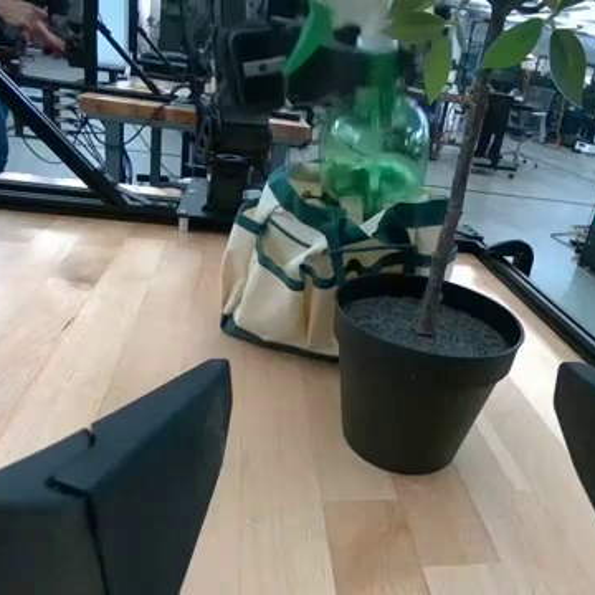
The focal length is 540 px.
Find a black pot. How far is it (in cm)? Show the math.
Pixel: (415, 394)
Opposite edges: (341, 374), (506, 374)
Apparent size = 506 - 341 = 165 px
Actual size ≈ 9.9 cm
Distance = focal length · actual size / apparent size = 540 · 9.9 / 165 = 32.4 cm
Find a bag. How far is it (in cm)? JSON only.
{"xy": [303, 248], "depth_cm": 39.2}
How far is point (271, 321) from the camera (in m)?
0.42
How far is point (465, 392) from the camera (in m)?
0.30
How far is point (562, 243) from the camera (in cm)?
387.9
